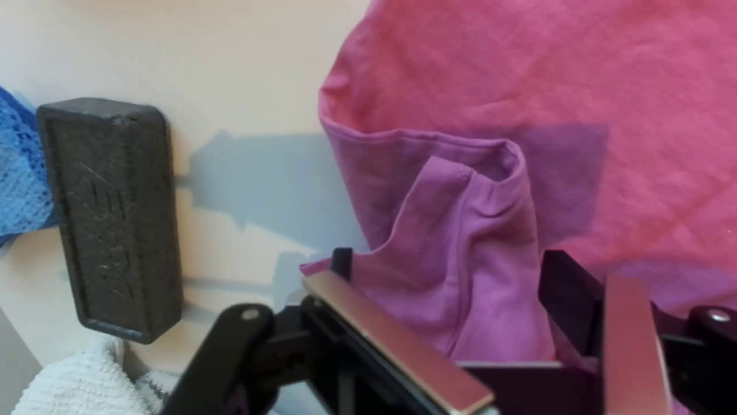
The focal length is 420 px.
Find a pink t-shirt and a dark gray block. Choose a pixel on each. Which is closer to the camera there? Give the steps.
Pink t-shirt: at (500, 230), depth ≈ 16.6 cm
Dark gray block: at (114, 219), depth ≈ 20.6 cm
Comparison: 16.6 < 20.6
Closer: pink t-shirt
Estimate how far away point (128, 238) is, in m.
0.209
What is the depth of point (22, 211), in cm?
23.1
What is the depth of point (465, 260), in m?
0.170
